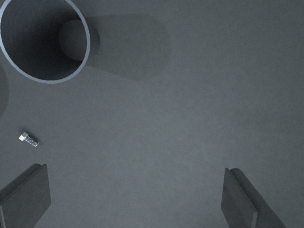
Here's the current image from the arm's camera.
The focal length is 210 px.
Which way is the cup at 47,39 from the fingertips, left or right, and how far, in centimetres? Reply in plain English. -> In the left-right direction, the cup at 47,39 is displaced from the claw by 12.5 cm to the left.
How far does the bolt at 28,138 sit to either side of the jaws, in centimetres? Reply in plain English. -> The side offset from the fingertips to the bolt at 28,138 works out to 18.8 cm to the left.
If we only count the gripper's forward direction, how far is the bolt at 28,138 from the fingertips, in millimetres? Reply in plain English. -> Along the gripper's pointing direction, the bolt at 28,138 lies ahead of the fingertips by 201 mm.
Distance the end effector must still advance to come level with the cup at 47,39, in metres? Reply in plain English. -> Along where the gripper points, the separation between its tips and the cup at 47,39 is 0.171 m.
